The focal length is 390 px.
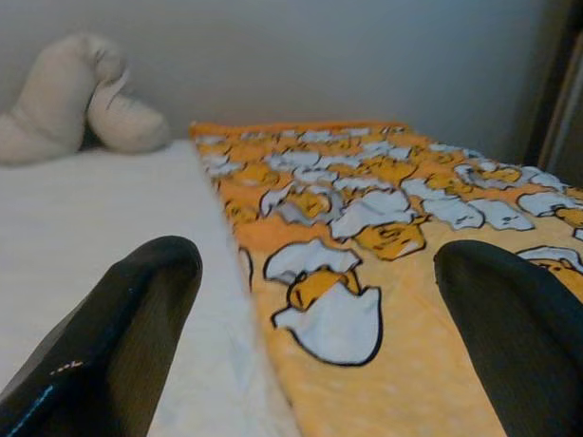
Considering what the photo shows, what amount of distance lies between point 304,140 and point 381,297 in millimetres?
791

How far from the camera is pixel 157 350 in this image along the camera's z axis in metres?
0.08

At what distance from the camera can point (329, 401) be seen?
1.108 ft

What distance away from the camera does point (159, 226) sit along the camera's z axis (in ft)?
2.16

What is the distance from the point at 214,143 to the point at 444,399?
35.98 inches

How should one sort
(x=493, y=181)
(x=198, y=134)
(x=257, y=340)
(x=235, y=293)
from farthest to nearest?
(x=198, y=134) → (x=493, y=181) → (x=235, y=293) → (x=257, y=340)

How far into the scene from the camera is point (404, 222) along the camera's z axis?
2.170 ft

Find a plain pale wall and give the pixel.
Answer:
(315,56)

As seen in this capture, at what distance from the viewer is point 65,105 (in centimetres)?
95.6

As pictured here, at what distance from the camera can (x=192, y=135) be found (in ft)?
3.94

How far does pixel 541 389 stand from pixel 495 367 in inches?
0.56

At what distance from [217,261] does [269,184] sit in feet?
0.99

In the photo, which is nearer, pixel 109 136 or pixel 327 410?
pixel 327 410

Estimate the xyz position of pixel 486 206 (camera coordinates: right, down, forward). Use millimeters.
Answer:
(374, -22, 737)

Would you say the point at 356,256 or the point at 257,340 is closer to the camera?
the point at 257,340

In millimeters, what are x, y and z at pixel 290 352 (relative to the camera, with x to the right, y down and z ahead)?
(-1, 134, 384)

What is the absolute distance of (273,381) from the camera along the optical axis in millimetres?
366

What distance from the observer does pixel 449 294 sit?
3.93 inches
